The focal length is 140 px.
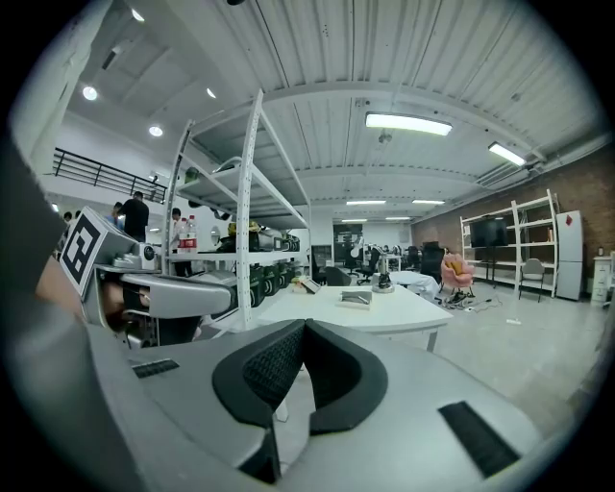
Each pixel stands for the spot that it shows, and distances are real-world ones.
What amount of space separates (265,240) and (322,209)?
13.614 feet

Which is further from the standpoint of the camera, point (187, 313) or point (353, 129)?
point (353, 129)

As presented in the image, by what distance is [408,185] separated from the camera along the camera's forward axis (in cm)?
355.1

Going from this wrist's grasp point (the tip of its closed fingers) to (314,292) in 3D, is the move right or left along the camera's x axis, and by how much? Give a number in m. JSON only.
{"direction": "right", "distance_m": 0.049}

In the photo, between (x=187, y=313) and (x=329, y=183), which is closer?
(x=187, y=313)

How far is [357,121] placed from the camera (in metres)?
1.688

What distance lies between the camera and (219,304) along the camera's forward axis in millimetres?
121

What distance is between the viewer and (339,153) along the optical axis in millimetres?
2493

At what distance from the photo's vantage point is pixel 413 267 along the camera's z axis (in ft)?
15.205

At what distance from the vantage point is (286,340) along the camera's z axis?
8.2 cm

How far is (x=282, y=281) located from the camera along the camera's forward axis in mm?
1491

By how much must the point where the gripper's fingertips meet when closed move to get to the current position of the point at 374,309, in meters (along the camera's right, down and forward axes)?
(0.311, 0.245, 0.494)

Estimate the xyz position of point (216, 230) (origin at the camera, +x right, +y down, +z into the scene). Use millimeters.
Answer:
(-2680, -435, 3842)

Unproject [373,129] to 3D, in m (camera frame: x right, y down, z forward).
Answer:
(1.022, -1.813, 1.803)

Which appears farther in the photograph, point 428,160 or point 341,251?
point 341,251

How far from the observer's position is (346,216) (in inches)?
193.62

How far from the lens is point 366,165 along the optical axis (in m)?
2.809

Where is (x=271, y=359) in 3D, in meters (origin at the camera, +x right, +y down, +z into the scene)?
(-0.020, 0.064, 0.067)

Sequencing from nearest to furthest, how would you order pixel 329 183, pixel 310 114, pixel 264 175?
1. pixel 264 175
2. pixel 310 114
3. pixel 329 183

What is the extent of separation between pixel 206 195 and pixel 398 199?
525.5 centimetres

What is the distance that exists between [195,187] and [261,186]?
1.392ft

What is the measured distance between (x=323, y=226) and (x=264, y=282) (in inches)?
152.66

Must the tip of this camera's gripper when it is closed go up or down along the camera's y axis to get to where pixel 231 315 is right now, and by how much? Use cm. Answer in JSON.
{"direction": "down", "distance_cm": 34.9}

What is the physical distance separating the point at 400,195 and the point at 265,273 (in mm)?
5024

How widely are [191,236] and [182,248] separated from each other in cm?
11.1

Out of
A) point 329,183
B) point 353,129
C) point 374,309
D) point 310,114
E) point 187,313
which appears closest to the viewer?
point 187,313

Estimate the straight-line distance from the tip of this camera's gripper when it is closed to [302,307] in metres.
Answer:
0.630
